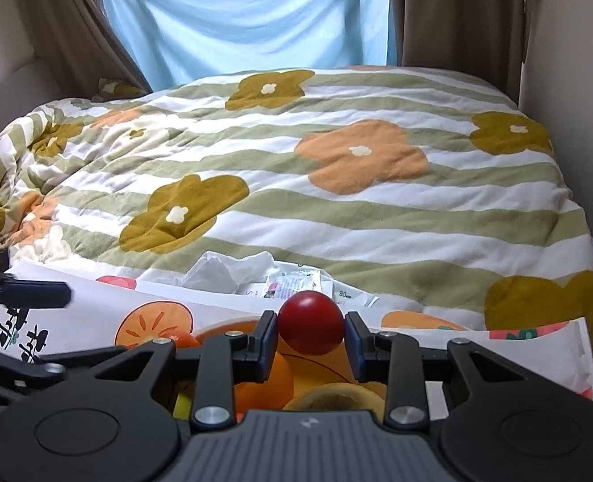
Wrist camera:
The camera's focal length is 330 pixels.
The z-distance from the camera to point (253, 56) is 130.5 centimetres.
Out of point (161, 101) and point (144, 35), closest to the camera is point (161, 101).
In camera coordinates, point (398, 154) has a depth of 67.7 centimetres.
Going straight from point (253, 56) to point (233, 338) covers 148.2 centimetres.
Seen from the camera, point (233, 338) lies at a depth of 10.1 centimetres.
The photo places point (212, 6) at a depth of 114.3 centimetres.
